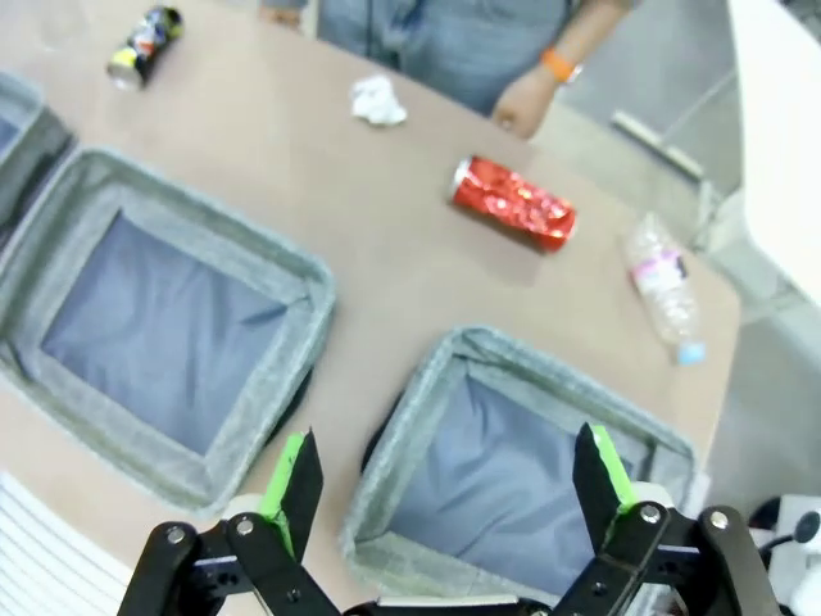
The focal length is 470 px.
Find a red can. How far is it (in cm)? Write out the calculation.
Pixel: (485, 186)
Edge pixels: (455, 172), (572, 232)
Apparent span = √((572 − 455)² + (232 − 172)²) = 131 px
Actual span ≈ 12.8 cm
Depth = focal length × actual span / apparent span = 470 × 12.8 / 131 = 45.9 cm
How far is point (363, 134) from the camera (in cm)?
47.6
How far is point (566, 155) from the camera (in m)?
1.651
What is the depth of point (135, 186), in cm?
39.1
